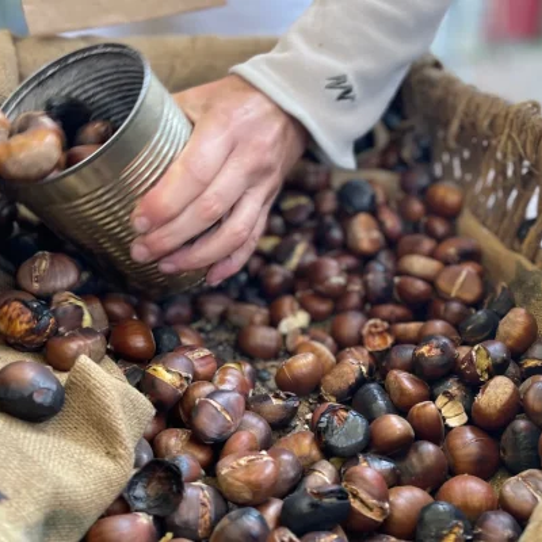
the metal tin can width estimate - 3.3 inches
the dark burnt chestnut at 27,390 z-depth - 20.5 inches
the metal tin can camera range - 22.4 inches
